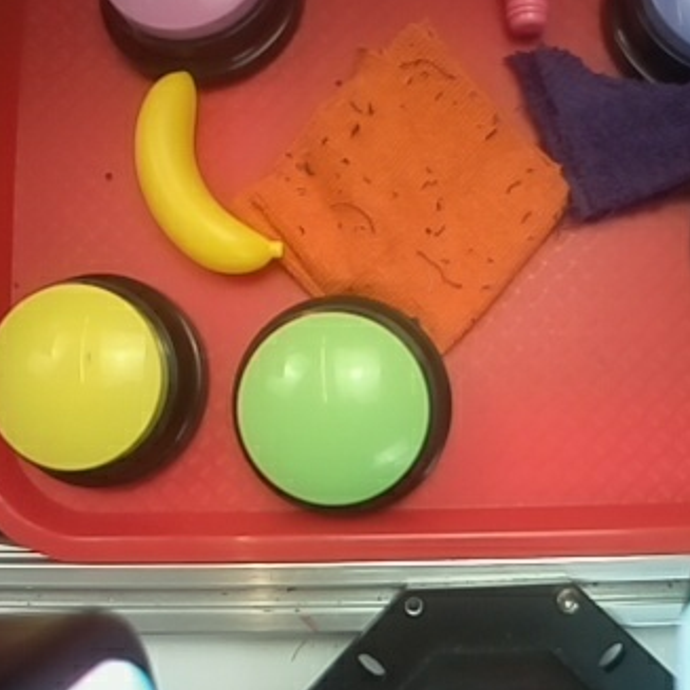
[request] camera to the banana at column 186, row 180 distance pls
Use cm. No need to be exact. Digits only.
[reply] 27
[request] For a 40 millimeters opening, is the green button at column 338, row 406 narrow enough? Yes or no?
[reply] No.
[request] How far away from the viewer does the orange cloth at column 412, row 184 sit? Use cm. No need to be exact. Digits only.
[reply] 28
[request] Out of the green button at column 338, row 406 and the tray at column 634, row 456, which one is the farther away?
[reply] tray
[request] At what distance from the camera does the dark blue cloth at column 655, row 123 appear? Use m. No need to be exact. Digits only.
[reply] 0.27
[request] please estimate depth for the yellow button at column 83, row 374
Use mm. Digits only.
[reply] 259
